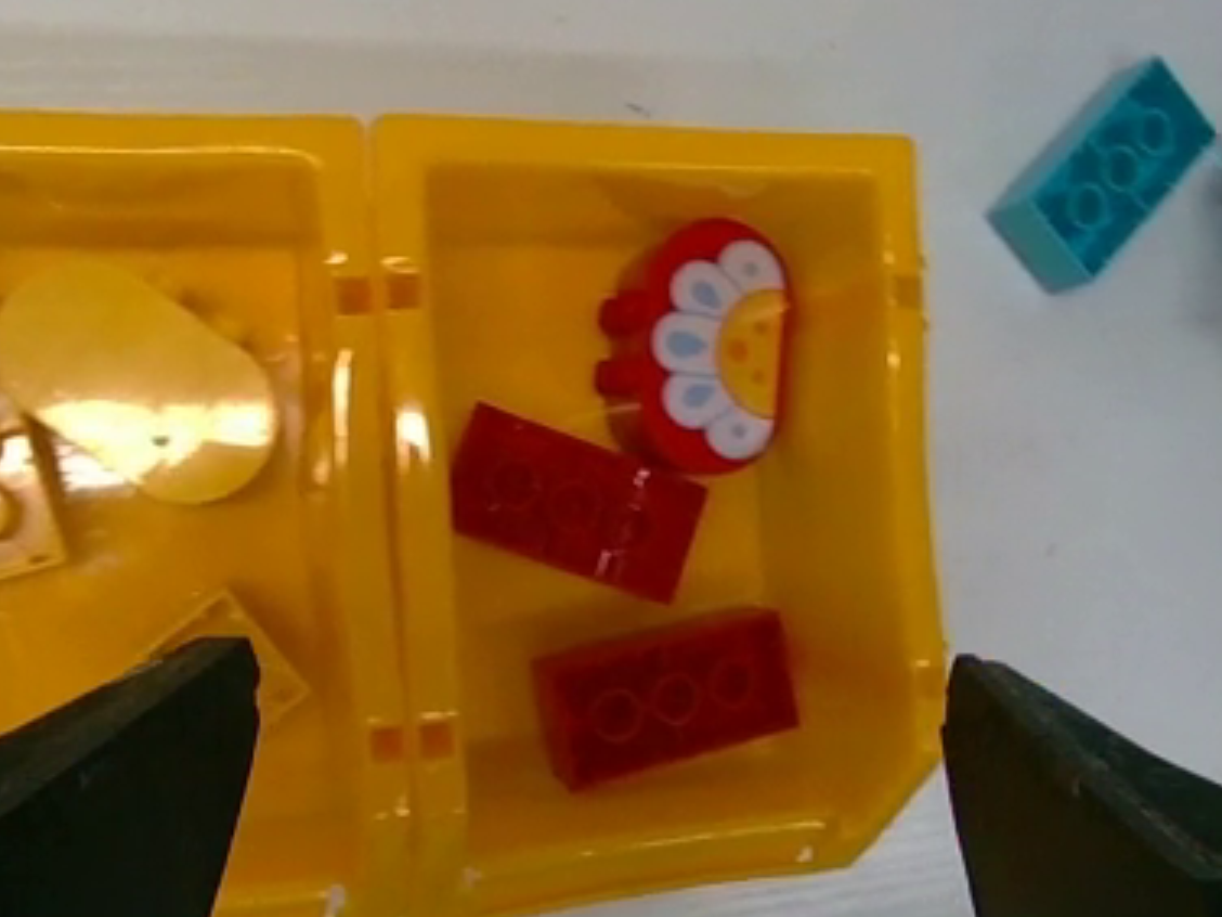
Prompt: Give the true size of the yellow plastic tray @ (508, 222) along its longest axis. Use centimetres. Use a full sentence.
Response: The true length of the yellow plastic tray @ (508, 222), not its pixel size, is 17.6 cm.

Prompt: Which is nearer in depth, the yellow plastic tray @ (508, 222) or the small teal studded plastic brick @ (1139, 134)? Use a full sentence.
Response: Of the yellow plastic tray @ (508, 222) and the small teal studded plastic brick @ (1139, 134), the shallower in depth is the yellow plastic tray.

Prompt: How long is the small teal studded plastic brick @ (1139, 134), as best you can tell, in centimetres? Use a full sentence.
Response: The true length of the small teal studded plastic brick @ (1139, 134), not its pixel size, is 6.9 cm.

